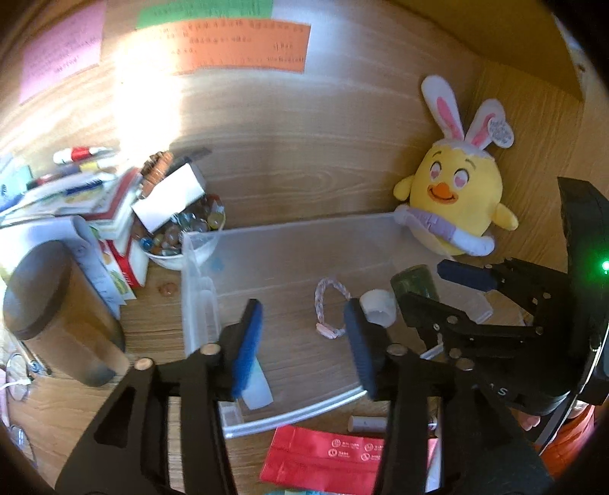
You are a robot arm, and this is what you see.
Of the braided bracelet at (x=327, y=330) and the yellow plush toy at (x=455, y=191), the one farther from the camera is the yellow plush toy.
